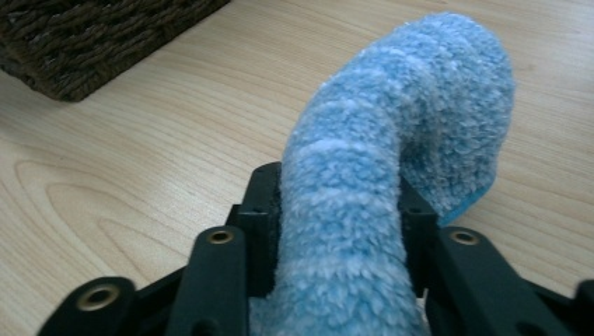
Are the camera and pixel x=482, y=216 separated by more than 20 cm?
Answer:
nope
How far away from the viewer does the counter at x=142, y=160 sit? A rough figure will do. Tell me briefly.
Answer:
Roughly 17 cm.
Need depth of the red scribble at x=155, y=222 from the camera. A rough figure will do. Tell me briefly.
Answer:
This image doesn't seem to have a red scribble in it.
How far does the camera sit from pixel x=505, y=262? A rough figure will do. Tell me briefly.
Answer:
Looks like 6 cm.
